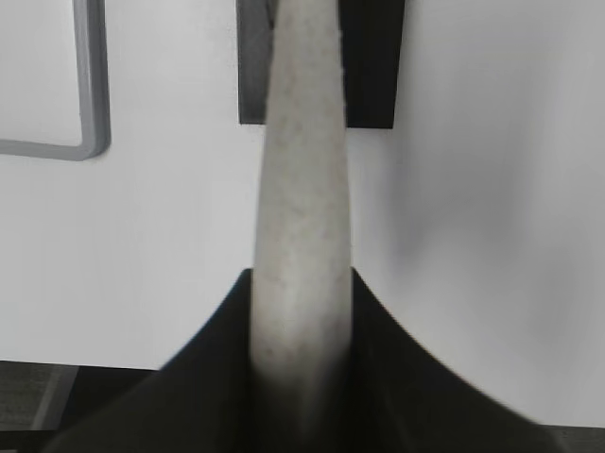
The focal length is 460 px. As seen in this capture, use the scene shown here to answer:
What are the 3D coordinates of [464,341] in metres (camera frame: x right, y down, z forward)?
(0.098, 0.081, 0.285)

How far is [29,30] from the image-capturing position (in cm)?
22.4

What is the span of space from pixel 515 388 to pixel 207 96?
0.847ft

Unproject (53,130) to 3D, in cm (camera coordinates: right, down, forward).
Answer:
(-12.9, -4.0, 24.2)

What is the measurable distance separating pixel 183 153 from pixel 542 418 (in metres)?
0.282

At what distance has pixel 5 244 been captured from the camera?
0.891 feet

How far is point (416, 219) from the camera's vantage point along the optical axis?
25.8 centimetres

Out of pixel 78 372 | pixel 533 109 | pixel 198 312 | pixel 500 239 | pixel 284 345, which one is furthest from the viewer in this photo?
pixel 78 372

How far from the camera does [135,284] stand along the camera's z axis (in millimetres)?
279

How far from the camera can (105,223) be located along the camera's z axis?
26.5 cm

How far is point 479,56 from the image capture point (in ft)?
0.742

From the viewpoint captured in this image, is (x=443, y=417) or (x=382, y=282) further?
(x=382, y=282)

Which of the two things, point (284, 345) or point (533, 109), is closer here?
point (284, 345)

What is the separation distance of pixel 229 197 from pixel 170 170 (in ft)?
0.113

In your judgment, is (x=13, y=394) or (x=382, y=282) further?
(x=13, y=394)

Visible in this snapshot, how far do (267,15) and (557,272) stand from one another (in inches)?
8.31

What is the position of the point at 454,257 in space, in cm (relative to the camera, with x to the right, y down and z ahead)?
(8.6, 2.8, 26.5)

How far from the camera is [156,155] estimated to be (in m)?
0.249

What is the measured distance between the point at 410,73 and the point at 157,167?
0.141 meters

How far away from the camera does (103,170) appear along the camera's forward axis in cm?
25.3

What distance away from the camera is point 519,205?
25.3cm

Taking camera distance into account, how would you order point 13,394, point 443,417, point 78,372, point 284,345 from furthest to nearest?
point 13,394 > point 78,372 > point 284,345 > point 443,417

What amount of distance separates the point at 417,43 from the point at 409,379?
0.191m
